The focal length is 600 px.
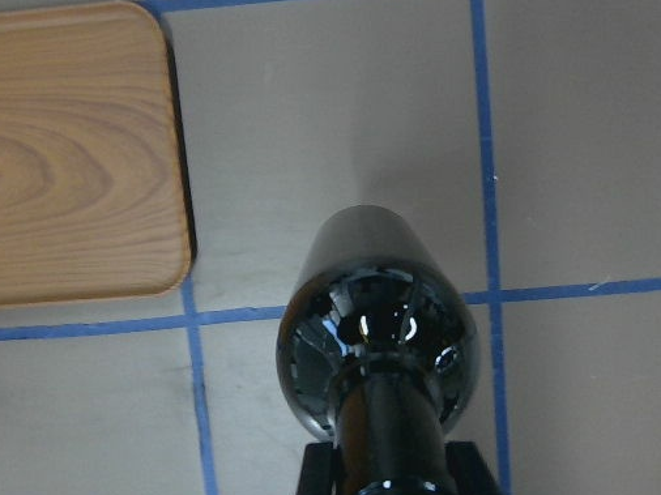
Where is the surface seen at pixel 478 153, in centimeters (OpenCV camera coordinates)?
(11.3, -7.2, 46.1)

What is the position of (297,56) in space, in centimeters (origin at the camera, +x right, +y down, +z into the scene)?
(-2.5, -14.4, 46.1)

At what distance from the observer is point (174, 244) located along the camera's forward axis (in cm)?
47.7

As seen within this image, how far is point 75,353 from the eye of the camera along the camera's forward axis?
495mm

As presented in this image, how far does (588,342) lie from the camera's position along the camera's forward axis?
1.548ft

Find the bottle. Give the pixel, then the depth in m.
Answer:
(375, 338), 0.190 m

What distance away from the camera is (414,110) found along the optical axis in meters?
0.461

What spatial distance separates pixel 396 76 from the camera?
0.459 m

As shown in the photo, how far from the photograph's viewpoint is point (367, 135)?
464mm

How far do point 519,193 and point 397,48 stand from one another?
0.472ft

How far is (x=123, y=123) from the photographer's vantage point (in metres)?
0.470

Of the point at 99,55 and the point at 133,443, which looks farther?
the point at 133,443

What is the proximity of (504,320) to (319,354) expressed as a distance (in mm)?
313

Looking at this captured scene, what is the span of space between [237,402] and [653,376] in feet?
1.099

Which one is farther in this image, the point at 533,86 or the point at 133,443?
the point at 133,443

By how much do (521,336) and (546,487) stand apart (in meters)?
0.130

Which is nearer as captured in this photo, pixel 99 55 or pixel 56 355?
pixel 99 55

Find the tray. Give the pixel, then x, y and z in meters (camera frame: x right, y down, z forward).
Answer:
(38,157), at (-0.227, -0.070, 0.477)

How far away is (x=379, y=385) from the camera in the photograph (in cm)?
16.7
